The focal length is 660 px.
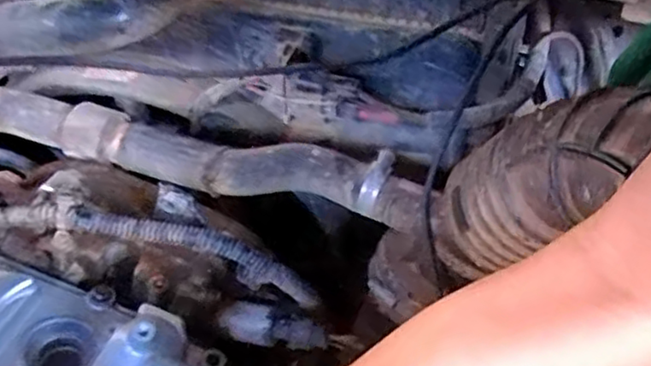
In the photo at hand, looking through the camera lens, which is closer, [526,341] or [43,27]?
[526,341]

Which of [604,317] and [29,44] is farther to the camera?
[29,44]

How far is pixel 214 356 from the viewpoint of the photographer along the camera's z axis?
1.397 feet

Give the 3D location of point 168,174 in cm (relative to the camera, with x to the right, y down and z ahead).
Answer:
(-11.5, -0.6, 49.6)

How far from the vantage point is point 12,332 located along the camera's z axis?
1.306 ft

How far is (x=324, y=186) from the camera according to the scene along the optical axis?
48.1 centimetres

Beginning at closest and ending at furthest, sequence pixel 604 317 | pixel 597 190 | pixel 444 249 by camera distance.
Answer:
1. pixel 604 317
2. pixel 597 190
3. pixel 444 249

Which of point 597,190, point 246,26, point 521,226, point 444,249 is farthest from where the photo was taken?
point 246,26

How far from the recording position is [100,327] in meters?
0.421

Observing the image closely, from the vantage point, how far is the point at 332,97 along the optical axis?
529 mm

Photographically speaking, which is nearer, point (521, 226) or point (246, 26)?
point (521, 226)

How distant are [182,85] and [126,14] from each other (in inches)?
3.55

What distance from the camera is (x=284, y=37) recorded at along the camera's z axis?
0.547m

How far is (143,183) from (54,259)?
0.083m

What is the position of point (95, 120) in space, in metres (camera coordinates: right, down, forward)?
(-0.167, -0.045, 0.496)

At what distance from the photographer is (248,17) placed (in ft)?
1.874

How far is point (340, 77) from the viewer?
1.729 feet

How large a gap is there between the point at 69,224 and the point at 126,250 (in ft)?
0.188

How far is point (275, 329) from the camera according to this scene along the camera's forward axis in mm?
422

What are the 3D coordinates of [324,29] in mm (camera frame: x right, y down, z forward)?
(0, -125, 547)

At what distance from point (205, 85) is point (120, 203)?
140mm

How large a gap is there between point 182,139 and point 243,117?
93 millimetres

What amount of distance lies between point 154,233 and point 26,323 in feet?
0.300
